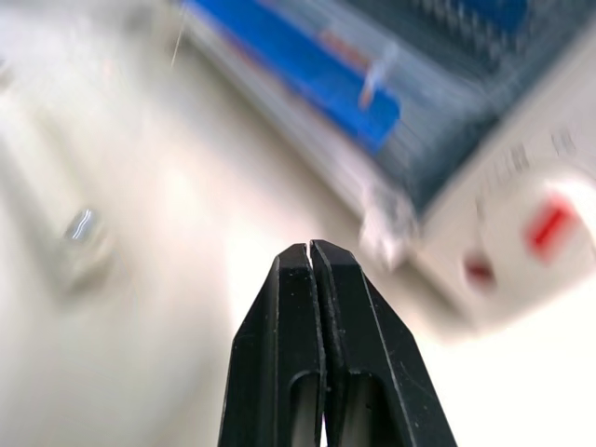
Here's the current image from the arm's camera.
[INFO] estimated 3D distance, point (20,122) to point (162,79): 10 centimetres
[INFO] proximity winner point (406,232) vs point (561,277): Point (561,277)
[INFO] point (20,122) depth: 20 centimetres
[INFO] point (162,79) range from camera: 26 centimetres
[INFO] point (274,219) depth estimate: 21 centimetres
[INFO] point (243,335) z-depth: 6 centimetres
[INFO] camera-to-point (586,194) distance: 12 centimetres
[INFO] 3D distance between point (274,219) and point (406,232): 7 centimetres
